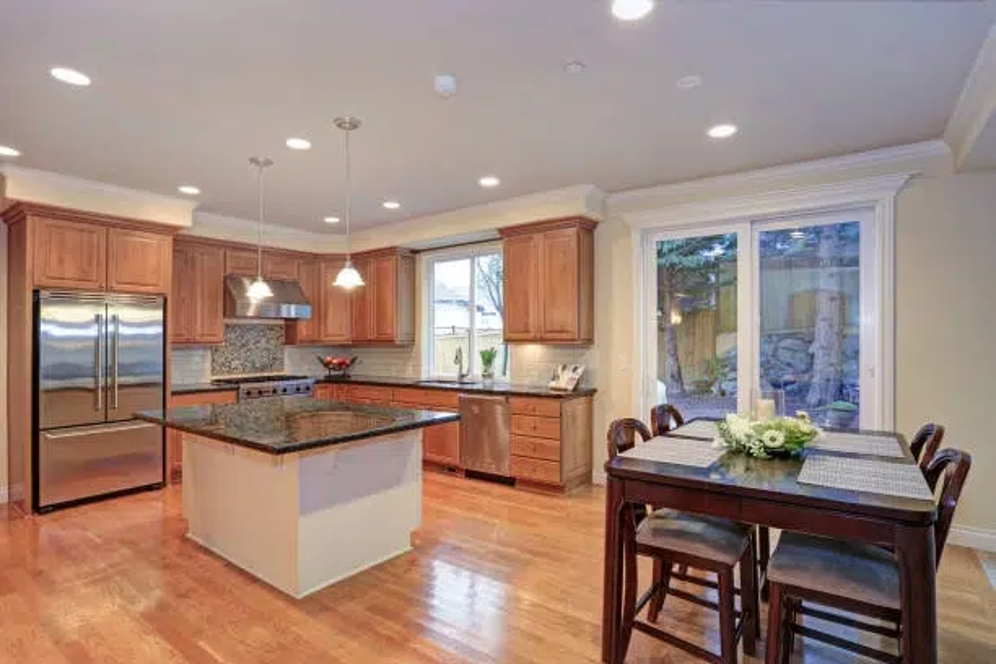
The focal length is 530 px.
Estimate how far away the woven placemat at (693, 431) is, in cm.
291.0
